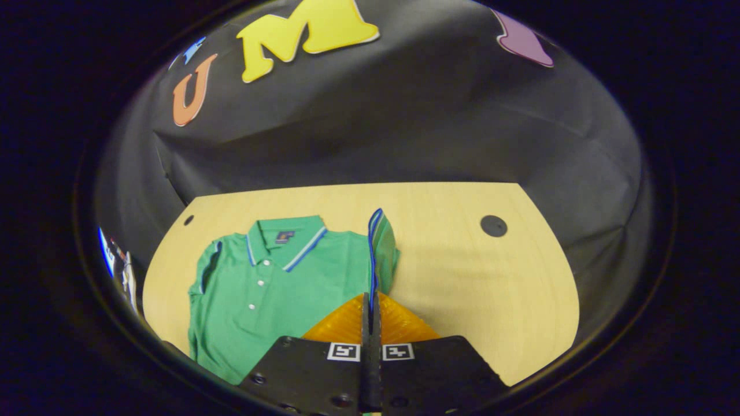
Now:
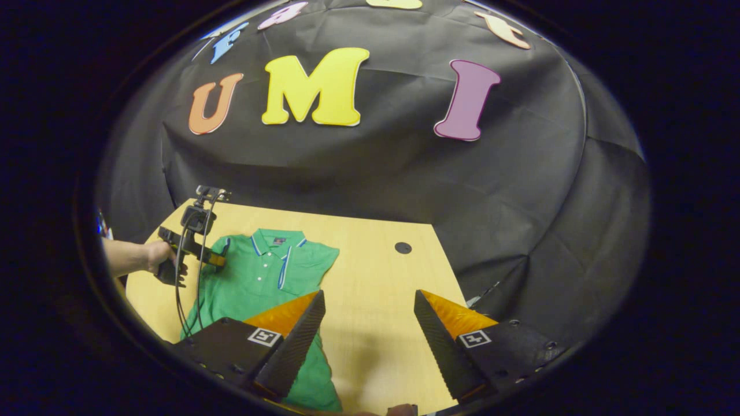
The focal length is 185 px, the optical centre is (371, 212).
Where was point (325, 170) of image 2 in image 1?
[345, 113]
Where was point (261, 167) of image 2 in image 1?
[256, 135]
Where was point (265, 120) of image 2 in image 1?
[246, 78]
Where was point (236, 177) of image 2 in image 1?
[238, 160]
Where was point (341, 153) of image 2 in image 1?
[364, 81]
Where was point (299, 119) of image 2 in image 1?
[288, 58]
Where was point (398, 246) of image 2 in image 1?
[485, 223]
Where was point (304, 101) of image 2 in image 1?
[290, 39]
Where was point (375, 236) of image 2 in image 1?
[445, 209]
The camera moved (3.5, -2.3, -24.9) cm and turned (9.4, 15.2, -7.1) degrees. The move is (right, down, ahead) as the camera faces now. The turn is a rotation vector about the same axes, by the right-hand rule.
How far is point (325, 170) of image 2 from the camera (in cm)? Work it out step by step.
Same point in image 1: (345, 113)
Lens distortion: too large to triangulate
Depth ≈ 58.0 cm
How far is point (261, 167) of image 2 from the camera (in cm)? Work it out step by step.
Same point in image 1: (256, 135)
Lens distortion: too large to triangulate
Depth ≈ 57.2 cm
